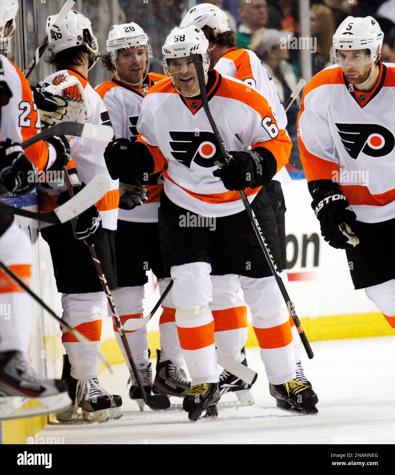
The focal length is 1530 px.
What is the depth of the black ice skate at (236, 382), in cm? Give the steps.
Opposite edges: (242, 349), (253, 403)
Real size ≈ 21.9 cm
Size in pixels = √((253 − 242)² + (403 − 349)²) = 55 px
Depth = focal length × real size / size in pixels = 1530 × 21.9 / 55 = 609.2 cm
